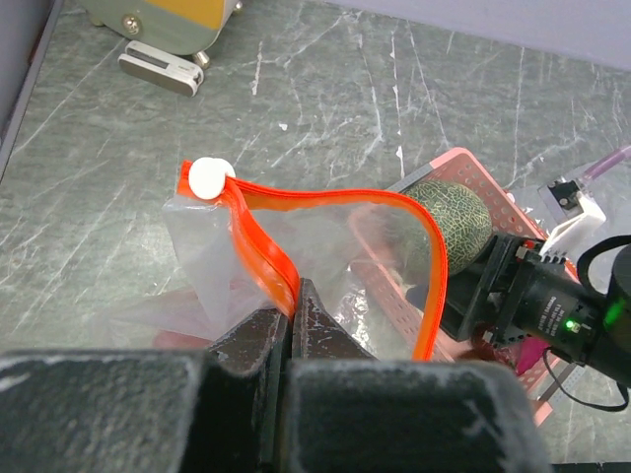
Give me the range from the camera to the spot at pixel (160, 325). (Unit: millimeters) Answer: ~422 millimeters
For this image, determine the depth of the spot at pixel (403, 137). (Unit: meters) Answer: ~0.594 meters
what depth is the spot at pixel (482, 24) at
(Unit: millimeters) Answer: ~698 millimeters
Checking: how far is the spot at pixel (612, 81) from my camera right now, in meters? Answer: ~0.763 meters
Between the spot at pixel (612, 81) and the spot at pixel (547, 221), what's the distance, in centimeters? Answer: ~40.2 centimeters
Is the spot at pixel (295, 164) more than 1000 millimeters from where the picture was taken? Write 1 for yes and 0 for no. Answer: 0
